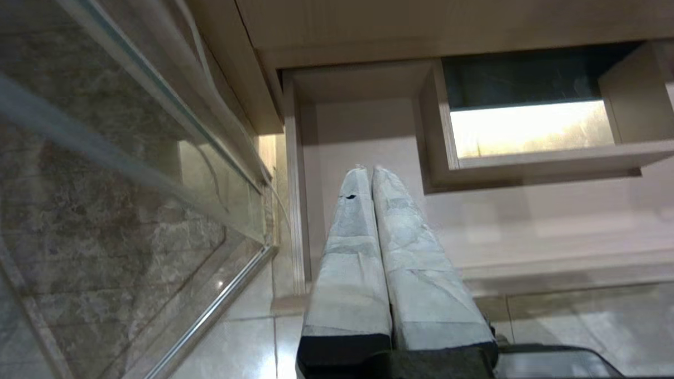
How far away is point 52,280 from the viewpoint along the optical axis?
0.88m

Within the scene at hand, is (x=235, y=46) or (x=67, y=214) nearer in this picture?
(x=235, y=46)

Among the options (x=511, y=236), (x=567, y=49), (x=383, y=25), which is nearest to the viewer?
(x=383, y=25)

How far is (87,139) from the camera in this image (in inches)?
11.25

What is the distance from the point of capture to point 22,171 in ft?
3.12

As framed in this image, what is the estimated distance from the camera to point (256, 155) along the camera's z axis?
0.77 meters

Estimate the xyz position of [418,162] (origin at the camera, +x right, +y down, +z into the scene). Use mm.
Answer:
(159, -53, 720)

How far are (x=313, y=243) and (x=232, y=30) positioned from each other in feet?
1.25

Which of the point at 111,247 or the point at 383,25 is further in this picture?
the point at 111,247

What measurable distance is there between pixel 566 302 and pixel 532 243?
349mm

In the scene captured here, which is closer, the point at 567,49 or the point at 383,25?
the point at 383,25

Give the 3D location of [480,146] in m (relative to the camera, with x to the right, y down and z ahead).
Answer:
(0.300, -0.089, 0.767)

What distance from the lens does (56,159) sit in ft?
3.15

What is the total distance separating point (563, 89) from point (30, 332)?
4.409 ft

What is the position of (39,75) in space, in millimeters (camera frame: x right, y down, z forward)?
(-200, -77, 244)

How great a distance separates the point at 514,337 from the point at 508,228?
0.36 meters

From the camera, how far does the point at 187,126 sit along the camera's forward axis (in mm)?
494

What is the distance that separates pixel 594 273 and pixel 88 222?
1077 millimetres

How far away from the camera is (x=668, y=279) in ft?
1.55

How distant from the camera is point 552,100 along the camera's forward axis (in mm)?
796

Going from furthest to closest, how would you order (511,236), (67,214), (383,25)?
(67,214) > (511,236) > (383,25)

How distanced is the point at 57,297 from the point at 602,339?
4.375ft

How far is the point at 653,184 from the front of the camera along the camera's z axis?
0.71m
